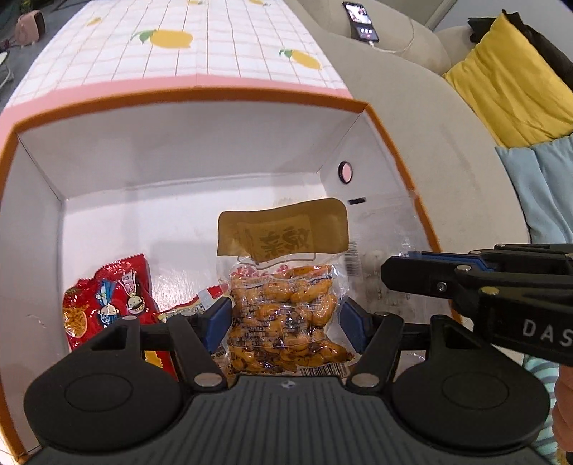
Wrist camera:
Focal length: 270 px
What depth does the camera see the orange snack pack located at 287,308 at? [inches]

5.4 in

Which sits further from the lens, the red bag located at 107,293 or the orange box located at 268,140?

the orange box

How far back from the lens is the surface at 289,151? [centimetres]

25.1 cm

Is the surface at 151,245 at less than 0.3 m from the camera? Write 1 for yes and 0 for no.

1

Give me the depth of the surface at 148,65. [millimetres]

297 mm

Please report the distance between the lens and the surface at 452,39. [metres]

0.714 m

